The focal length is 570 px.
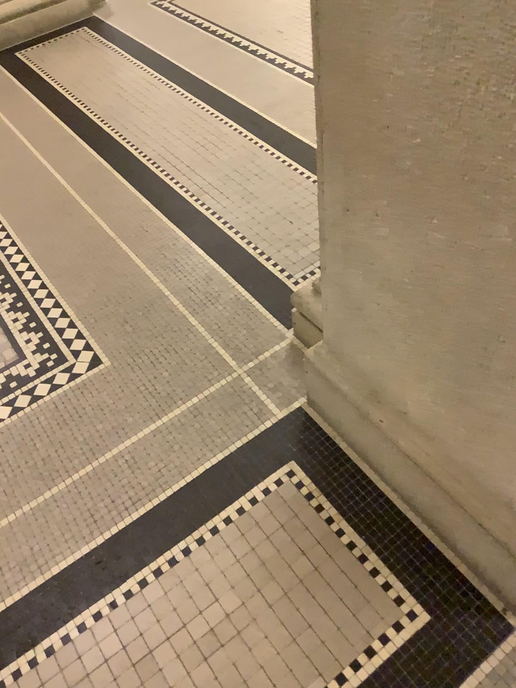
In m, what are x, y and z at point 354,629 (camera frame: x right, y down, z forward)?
(0.21, 0.62, 1.22)

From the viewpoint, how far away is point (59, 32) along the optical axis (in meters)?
3.61

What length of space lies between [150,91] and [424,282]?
8.26 ft

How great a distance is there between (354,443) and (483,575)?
0.41m

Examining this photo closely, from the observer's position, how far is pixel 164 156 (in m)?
2.55

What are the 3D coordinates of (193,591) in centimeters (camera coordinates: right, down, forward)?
(-14, 58, 130)

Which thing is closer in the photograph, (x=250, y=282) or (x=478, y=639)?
(x=478, y=639)

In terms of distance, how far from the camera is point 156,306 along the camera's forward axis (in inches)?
76.0

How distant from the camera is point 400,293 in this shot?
3.29 feet

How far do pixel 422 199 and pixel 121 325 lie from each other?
1.27 m

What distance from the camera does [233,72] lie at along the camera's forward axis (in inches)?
118

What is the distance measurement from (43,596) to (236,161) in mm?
1816

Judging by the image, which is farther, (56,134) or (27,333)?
(56,134)

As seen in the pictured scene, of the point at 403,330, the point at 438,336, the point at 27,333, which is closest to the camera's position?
the point at 438,336

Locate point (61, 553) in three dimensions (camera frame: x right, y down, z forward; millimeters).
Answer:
(-476, 529, 1392)

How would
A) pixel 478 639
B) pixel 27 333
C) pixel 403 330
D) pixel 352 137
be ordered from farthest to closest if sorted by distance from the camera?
1. pixel 27 333
2. pixel 478 639
3. pixel 403 330
4. pixel 352 137

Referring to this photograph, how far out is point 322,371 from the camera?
4.65 feet

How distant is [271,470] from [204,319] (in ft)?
1.94

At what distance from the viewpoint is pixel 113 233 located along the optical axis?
221 cm

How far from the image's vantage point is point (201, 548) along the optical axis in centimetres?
137

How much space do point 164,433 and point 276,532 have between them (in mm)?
431

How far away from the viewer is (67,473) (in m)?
1.54

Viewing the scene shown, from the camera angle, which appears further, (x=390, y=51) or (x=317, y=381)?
(x=317, y=381)
